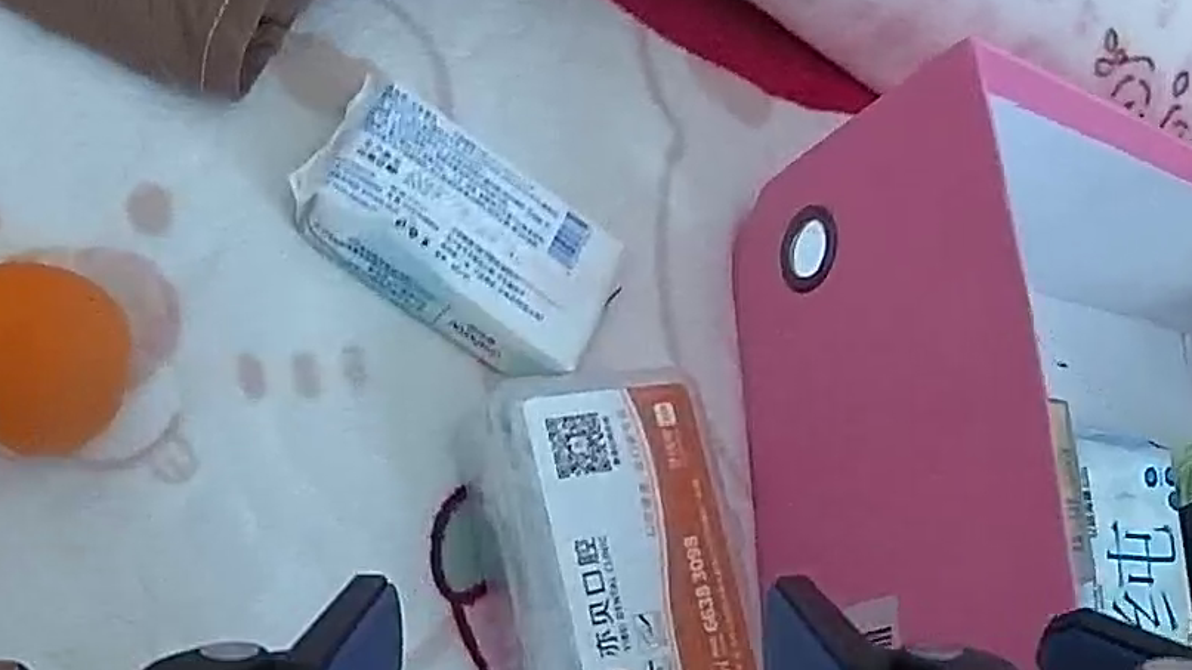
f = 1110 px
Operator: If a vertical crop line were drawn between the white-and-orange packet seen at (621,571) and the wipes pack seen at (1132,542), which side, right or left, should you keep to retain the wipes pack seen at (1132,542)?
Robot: right
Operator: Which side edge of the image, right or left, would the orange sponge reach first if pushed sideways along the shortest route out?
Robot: left
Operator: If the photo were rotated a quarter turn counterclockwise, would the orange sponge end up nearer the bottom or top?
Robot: bottom
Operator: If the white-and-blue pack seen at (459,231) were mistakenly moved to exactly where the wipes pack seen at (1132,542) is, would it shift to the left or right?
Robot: right
